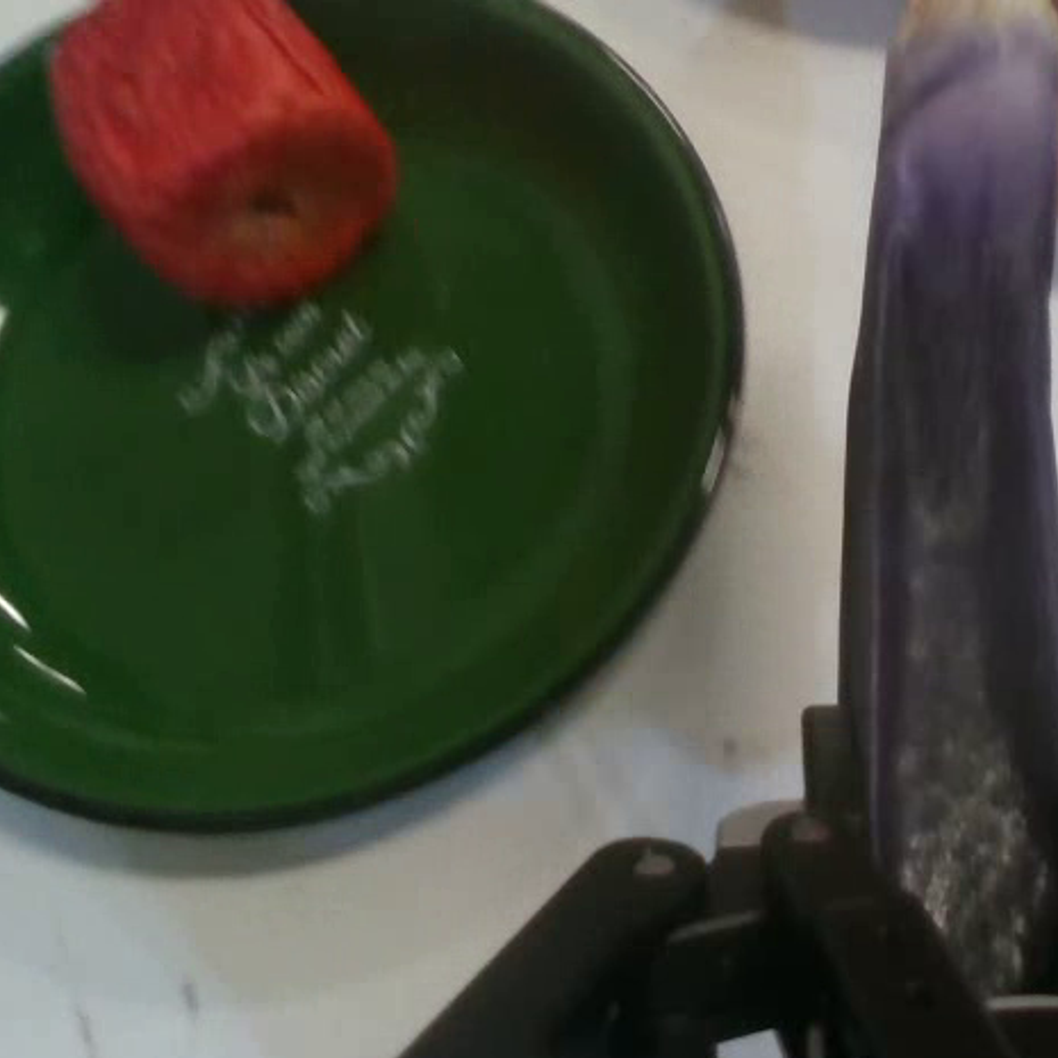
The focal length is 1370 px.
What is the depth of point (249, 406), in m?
0.352
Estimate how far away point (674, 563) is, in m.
0.311
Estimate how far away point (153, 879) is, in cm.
31.8
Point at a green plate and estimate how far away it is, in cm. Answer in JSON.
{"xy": [549, 592], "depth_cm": 33.1}
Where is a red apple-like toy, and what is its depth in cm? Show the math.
Pixel: (224, 142)
Endpoints: (108, 218), (328, 53)
Apparent size = √((328 - 108)² + (218 - 53)²) = 275 px
Physical size ≈ 6.3 cm
Depth = focal length × physical size / apparent size = 1370 × 6.3 / 275 = 31.4 cm
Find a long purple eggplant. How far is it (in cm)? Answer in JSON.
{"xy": [961, 453], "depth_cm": 17.6}
